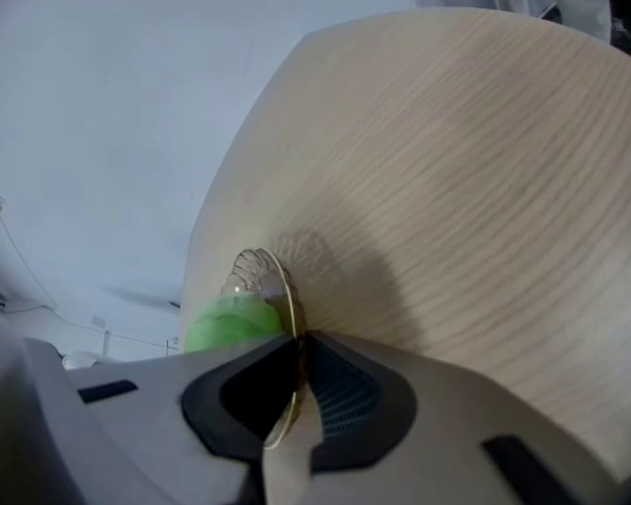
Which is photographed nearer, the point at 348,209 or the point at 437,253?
the point at 437,253

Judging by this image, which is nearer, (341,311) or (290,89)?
(341,311)

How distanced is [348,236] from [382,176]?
43mm

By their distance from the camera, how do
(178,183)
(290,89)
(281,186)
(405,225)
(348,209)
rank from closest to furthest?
(405,225) < (348,209) < (281,186) < (290,89) < (178,183)

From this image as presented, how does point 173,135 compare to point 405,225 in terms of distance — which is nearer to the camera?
point 405,225

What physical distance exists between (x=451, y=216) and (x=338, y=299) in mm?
76

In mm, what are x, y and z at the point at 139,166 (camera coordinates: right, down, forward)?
(-683, -333, 501)

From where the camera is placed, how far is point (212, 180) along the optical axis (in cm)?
67.2

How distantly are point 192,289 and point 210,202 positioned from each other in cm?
30.3

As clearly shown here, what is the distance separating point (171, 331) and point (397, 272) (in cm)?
276.0

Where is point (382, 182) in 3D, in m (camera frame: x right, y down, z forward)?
(0.041, -0.042, 0.105)

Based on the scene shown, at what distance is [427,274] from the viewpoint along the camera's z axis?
0.08 metres

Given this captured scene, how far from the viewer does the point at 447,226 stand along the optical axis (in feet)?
0.24

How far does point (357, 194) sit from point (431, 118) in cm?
6.5

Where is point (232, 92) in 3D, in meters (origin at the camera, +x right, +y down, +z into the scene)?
(-0.259, -0.514, 0.445)

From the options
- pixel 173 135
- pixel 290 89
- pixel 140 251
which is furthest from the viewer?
pixel 140 251

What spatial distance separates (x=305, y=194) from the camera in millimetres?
162

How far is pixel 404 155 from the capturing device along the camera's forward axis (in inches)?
3.78

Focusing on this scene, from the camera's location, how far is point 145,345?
1634mm

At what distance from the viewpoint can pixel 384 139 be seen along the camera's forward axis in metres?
0.11

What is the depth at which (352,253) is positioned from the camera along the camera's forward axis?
11.1cm

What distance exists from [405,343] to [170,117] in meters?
0.80

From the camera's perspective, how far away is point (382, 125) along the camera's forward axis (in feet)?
0.36
